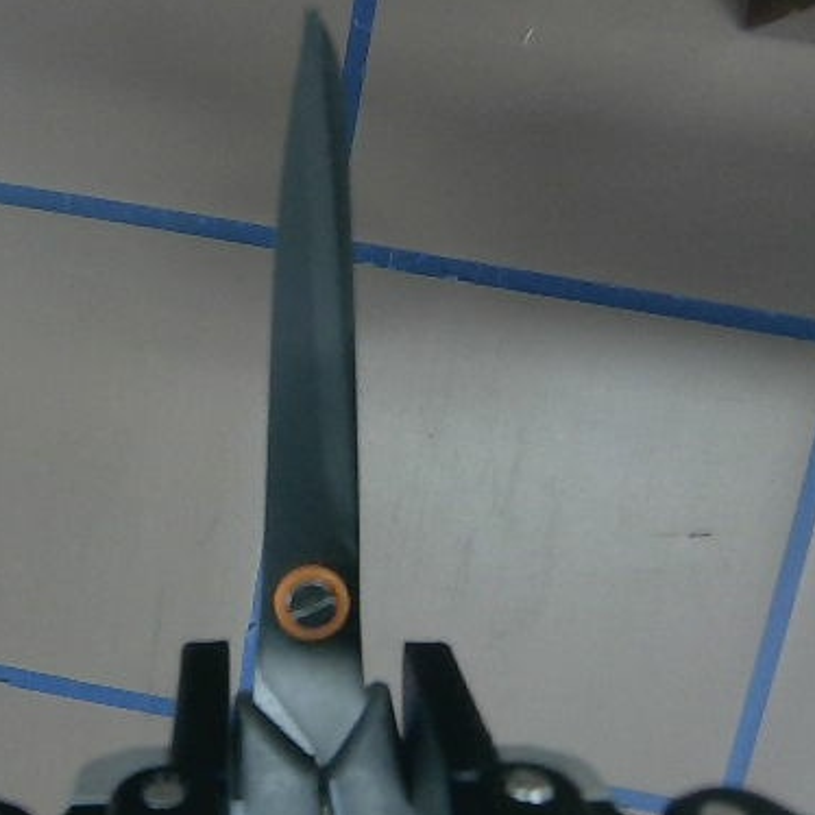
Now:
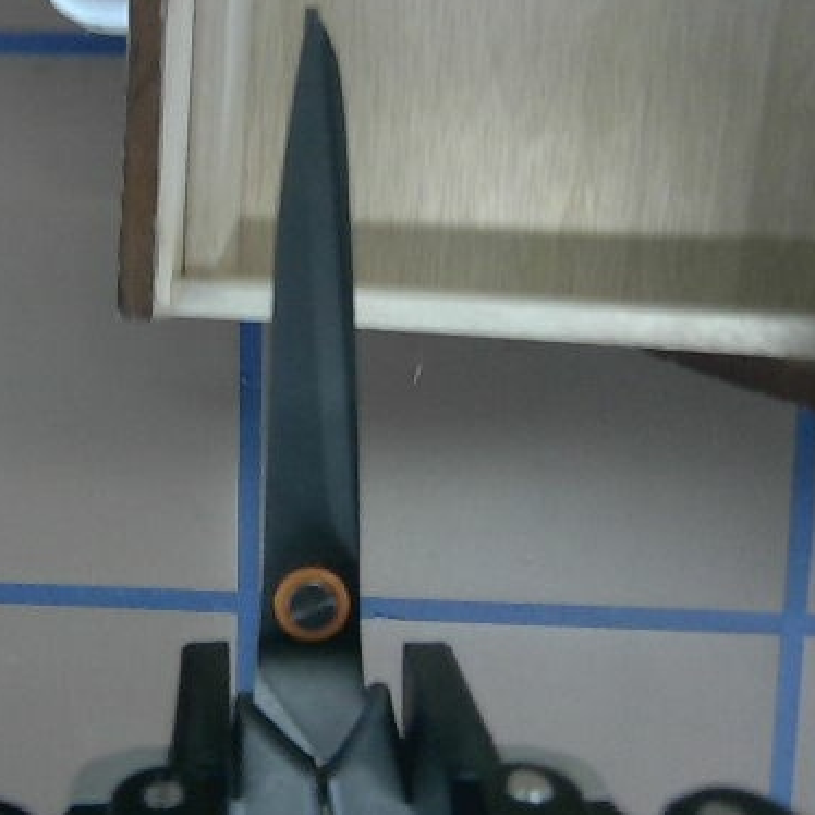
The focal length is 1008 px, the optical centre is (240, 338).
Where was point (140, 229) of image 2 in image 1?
out of view
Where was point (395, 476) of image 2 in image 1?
[488, 140]
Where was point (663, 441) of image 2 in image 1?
[758, 138]
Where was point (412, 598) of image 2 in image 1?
[485, 264]
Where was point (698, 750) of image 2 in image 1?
[737, 452]
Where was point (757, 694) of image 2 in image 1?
[804, 404]
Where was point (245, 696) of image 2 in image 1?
on the gripper
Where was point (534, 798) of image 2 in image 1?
on the gripper
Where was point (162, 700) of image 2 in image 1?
[227, 335]
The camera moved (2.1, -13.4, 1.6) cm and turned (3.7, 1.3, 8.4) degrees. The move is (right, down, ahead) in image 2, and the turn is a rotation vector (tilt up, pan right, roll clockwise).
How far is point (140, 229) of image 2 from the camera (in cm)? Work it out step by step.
In image 1: out of view, so can't triangulate
Depth by eye ≈ 26.0 cm
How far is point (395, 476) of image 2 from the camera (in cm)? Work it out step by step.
In image 1: (488, 140)
Lens distortion: small
Without the rotation = (488, 140) rotated by (-3.7, -1.3, -8.4) degrees = (435, 176)
Parallax in y = 176 - 476 = -300 px
Pixels from centre = 176 - 338 = -162 px
Depth = (focal length · move down - pixels from centre · move ahead) / parallax = (1008 · (-13.4) - (-162) · 1.6) / (-300) = (-13507.2 - (-259.2)) / (-300) = -13248 / (-300) = 44.2 cm
